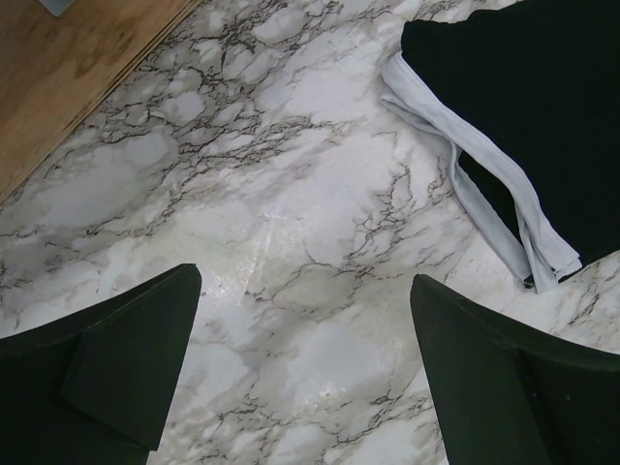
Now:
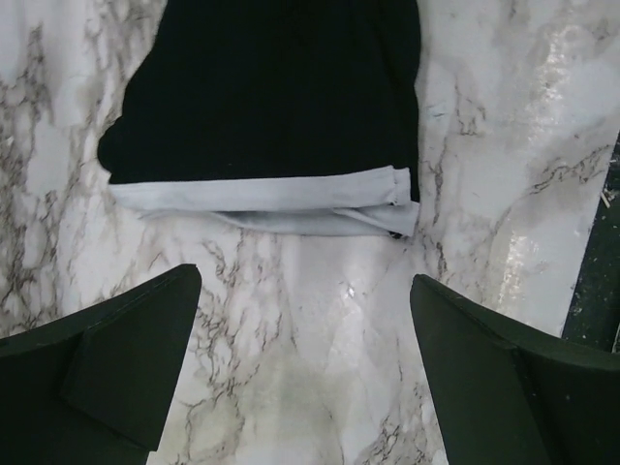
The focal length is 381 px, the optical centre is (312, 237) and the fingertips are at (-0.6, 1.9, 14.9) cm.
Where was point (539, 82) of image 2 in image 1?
out of view
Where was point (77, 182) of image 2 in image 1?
[372, 20]
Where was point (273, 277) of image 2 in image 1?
[470, 224]
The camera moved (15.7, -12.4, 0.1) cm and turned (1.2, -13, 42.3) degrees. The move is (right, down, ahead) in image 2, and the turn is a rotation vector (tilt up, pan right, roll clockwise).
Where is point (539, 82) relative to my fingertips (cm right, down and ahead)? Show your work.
Same point in image 1: out of view, so can't triangulate
Depth ~ 19.2 cm
Right of the camera ~ 11.6 cm
Down from the camera ~ -7.9 cm
Offset = (right, down, depth) - fingertips = (11.6, -7.9, 19.2) - (-0.6, 1.9, 14.9) = (12.2, -9.8, 4.3) cm
Between the fingers? no
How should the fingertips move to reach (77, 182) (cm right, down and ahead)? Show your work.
Same point in image 1: (372, 20)
Lens distortion: small
Corrected for the turn = (372, 20) rotated by (-1.2, 13, -42.3) degrees = (292, 13)
Shift in x = 292 - 77 = 215 px
Pixels from centre = 292 - 312 = -20 px
Depth = (focal length * move right - pixels from centre * move ahead) / shift = (381 * 15.7 - (-20) * 0.1) / 215 = (5981.7 - (-2)) / 215 = 5983.7 / 215 = 27.8 cm
Right of the camera ~ -17.3 cm
Down from the camera ~ -4.0 cm
Offset = (right, down, depth) - fingertips = (-17.3, -4.0, 27.8) - (-0.6, 1.9, 14.9) = (-16.7, -5.9, 12.9) cm
Between the fingers? no
